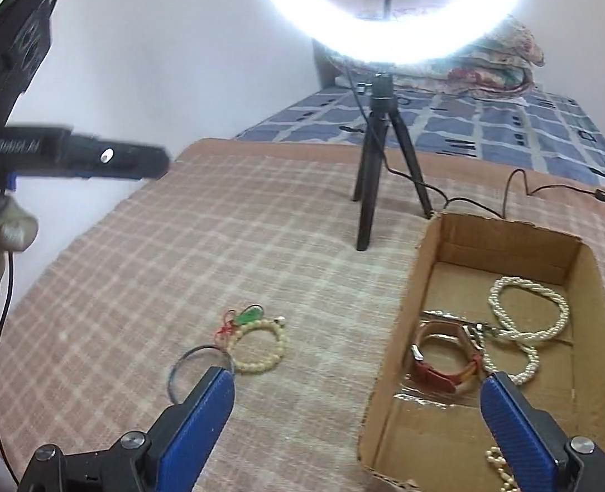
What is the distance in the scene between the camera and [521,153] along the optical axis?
615 mm

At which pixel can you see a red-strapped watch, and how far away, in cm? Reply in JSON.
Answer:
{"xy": [450, 361], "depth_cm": 25.4}

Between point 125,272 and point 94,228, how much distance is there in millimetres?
199

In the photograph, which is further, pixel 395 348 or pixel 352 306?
pixel 352 306

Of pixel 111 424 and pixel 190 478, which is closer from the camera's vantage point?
pixel 190 478

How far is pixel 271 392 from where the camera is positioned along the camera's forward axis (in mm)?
269

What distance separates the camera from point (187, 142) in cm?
75.9

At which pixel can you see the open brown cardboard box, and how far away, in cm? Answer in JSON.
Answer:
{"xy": [598, 333], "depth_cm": 19.5}

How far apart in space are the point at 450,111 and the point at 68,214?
0.961 metres

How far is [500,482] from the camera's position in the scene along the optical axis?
0.536 ft

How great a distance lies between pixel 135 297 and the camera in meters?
0.394

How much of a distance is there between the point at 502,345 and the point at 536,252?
110 mm

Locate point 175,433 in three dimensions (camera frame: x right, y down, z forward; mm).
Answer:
(-34, 46, 74)

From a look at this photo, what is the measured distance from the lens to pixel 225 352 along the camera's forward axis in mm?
306

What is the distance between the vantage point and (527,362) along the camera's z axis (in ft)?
0.769

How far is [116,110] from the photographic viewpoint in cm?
56.8

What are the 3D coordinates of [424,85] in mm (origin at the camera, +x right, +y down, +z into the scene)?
(400, -566, 1046)

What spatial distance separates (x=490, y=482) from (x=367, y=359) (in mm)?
146

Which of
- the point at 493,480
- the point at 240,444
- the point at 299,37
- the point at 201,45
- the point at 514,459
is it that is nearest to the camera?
the point at 514,459
